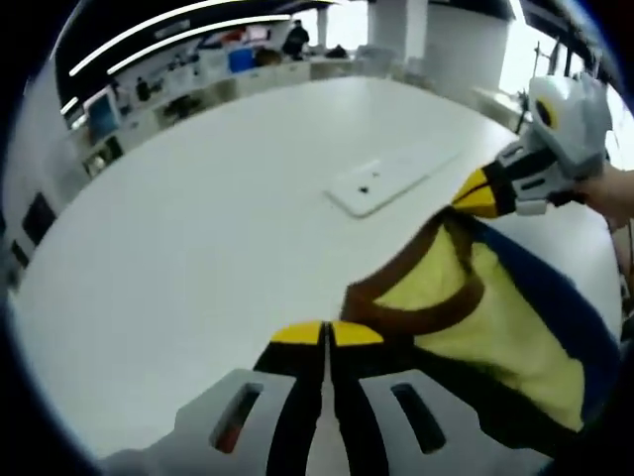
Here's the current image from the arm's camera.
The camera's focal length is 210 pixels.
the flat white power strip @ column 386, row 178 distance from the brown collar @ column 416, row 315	16 cm
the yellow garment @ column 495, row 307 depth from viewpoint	11 cm
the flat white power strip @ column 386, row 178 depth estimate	23 cm
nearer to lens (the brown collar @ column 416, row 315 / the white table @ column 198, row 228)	the brown collar
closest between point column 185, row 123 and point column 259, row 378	point column 259, row 378
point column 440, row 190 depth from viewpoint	22 cm
